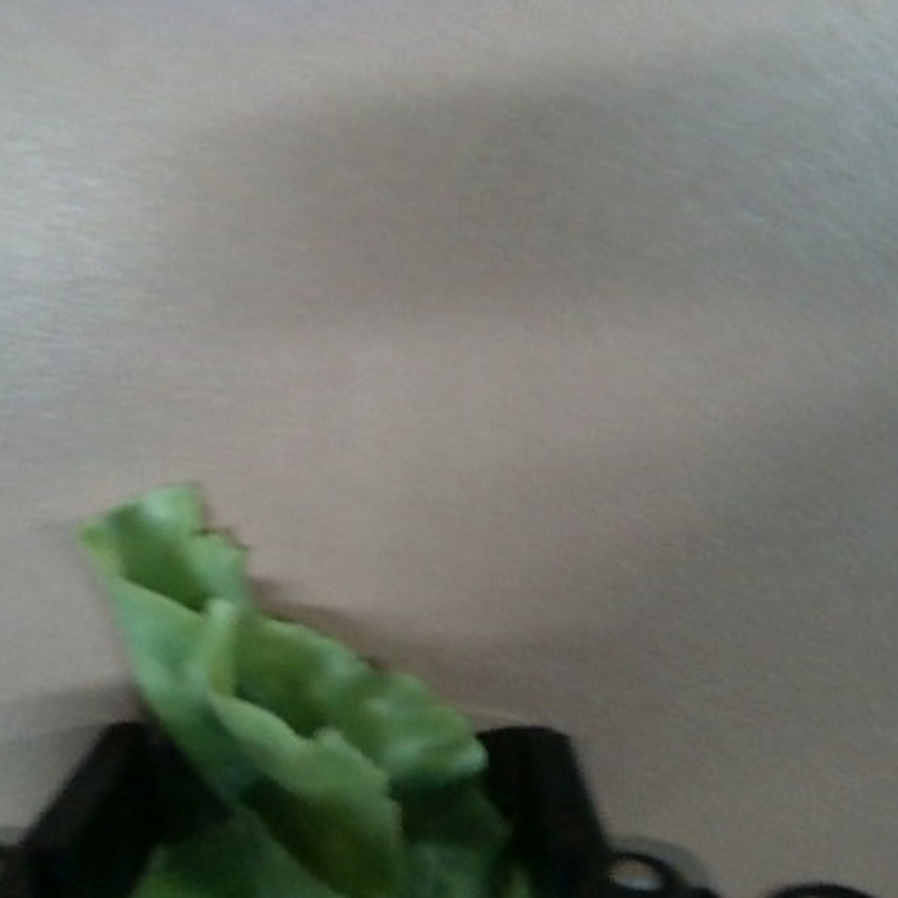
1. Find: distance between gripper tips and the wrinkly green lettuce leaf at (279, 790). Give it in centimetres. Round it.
4 centimeters
